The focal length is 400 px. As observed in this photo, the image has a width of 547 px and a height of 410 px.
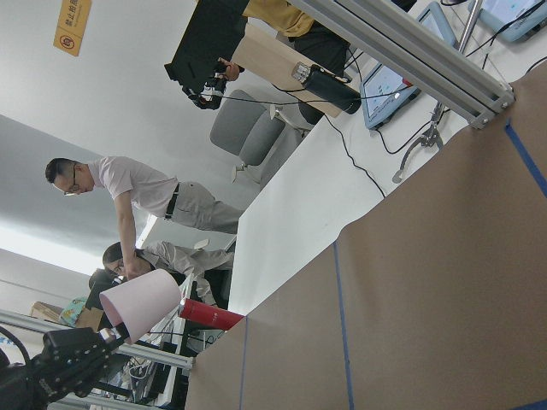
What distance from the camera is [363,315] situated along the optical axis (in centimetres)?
67.9

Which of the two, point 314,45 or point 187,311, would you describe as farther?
point 314,45

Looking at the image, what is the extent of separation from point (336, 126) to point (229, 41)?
426 millimetres

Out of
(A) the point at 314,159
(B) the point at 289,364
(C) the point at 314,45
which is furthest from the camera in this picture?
(C) the point at 314,45

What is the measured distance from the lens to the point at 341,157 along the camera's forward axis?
1.19m

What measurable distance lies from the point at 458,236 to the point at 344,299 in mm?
261

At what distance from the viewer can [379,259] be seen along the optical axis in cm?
69.9

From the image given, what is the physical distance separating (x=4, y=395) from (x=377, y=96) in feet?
3.29

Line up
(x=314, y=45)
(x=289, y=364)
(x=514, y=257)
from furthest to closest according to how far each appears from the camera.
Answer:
1. (x=314, y=45)
2. (x=289, y=364)
3. (x=514, y=257)

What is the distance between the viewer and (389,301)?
25.16 inches

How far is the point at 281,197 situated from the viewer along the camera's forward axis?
148.4 cm

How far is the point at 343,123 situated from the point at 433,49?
757mm

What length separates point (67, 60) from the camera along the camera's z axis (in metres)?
2.54

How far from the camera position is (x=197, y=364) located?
4.255 feet

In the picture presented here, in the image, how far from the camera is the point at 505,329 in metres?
0.46

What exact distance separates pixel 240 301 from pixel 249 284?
76 millimetres

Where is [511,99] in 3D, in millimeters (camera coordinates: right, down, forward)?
(335, -147, 557)

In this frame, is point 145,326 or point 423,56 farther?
point 145,326

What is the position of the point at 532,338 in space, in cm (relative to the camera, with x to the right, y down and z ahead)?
(27.9, 14.6, 42.5)

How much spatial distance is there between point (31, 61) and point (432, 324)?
2.90 m

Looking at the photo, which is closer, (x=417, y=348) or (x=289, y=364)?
(x=417, y=348)

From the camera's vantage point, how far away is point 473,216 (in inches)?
21.86

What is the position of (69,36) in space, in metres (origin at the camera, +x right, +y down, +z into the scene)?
(-1.266, -1.036, 2.436)
